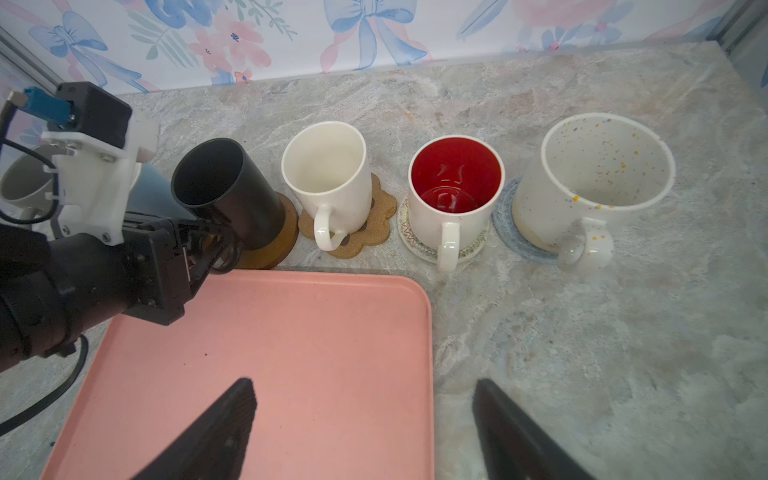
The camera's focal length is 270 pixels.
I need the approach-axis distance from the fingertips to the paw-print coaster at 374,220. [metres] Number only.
0.243

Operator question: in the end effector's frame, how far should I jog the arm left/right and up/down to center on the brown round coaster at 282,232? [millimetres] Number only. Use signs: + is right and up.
[-97, -57]

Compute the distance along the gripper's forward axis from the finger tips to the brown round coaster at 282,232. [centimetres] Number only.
24.6

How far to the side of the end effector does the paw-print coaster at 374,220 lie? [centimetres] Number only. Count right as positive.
1.7

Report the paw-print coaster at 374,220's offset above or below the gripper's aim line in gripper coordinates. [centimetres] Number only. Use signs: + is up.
-4.2

